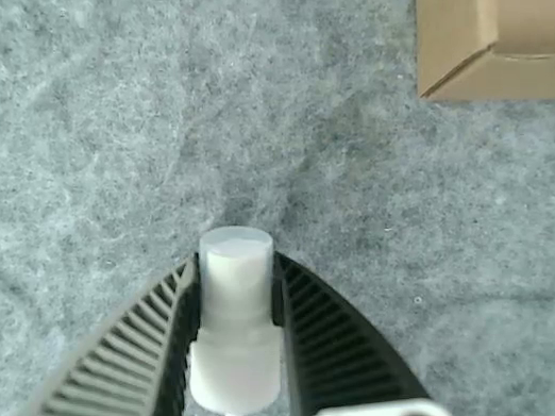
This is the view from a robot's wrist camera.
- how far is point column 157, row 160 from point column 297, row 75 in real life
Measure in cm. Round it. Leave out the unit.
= 6
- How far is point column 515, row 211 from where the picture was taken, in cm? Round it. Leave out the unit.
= 17
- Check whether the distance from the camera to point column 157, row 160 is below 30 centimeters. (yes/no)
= Yes.
